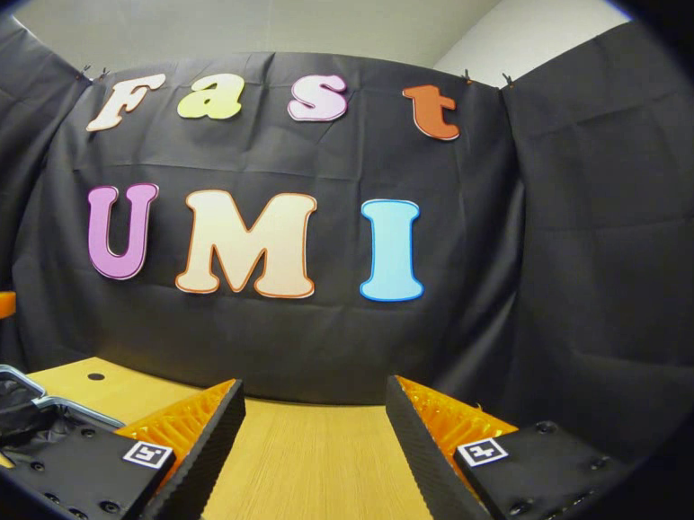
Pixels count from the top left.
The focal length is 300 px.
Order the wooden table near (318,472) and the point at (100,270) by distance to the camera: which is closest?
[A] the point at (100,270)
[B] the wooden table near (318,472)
B
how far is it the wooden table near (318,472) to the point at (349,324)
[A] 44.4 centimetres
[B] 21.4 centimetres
A
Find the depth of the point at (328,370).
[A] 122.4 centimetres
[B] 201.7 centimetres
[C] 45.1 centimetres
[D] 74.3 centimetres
D
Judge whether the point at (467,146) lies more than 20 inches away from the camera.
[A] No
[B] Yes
B
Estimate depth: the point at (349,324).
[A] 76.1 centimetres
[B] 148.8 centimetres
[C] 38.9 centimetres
A
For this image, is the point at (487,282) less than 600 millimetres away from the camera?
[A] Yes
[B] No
B
